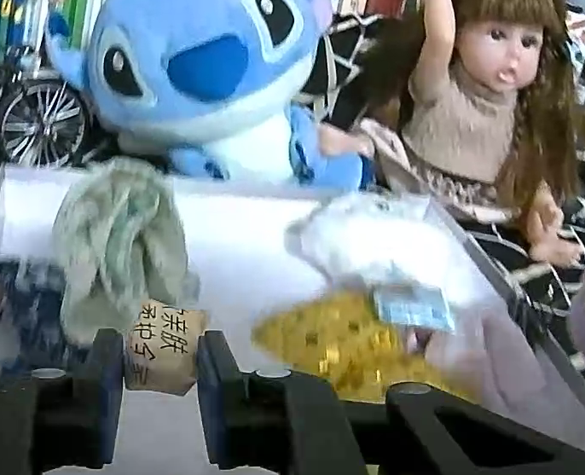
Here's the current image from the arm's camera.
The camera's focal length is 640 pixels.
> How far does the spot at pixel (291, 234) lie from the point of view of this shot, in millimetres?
419 millimetres
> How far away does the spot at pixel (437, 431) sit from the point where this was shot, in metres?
0.084 metres
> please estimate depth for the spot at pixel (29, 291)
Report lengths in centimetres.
26.4 centimetres
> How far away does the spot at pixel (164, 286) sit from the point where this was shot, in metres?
0.265 metres
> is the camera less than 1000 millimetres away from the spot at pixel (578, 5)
yes
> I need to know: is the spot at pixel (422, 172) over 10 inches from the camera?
yes
